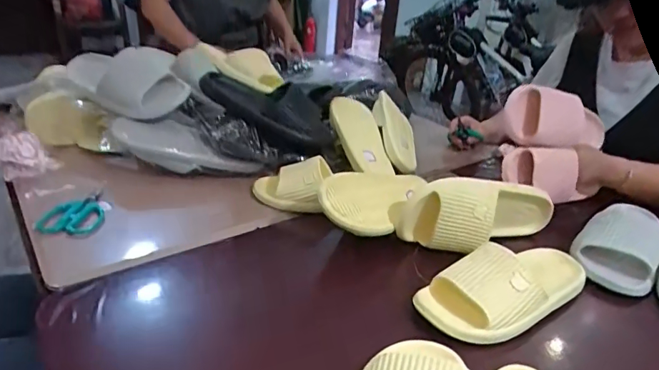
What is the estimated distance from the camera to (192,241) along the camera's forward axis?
0.700 metres

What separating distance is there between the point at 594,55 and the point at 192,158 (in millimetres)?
911

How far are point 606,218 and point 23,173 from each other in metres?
0.987

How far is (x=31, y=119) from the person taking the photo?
0.897 m

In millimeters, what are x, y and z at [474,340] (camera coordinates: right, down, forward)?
(165, 176, 523)

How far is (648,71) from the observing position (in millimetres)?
915

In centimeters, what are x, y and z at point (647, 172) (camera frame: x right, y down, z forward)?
(56.4, -2.2, 81.8)

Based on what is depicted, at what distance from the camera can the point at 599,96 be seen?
99.7 centimetres

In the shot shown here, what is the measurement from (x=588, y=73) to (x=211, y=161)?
2.861 ft

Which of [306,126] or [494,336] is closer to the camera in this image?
[494,336]

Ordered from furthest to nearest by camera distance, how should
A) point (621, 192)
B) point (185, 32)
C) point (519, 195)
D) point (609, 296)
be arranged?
point (185, 32)
point (621, 192)
point (519, 195)
point (609, 296)

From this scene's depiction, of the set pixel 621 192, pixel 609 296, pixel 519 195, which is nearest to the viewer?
pixel 609 296

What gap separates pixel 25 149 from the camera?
80.9 centimetres

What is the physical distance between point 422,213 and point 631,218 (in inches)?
13.20

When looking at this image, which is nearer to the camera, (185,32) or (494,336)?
(494,336)

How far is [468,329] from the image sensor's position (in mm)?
521

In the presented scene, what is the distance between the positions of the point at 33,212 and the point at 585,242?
2.844ft

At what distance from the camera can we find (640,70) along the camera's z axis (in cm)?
92.0

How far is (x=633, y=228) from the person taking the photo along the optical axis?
0.704m

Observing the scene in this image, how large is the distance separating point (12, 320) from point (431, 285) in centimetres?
86.0

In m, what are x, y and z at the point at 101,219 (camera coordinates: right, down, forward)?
(-0.355, 0.054, 0.721)

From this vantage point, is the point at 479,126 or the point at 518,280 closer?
the point at 518,280

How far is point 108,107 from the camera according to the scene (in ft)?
2.869
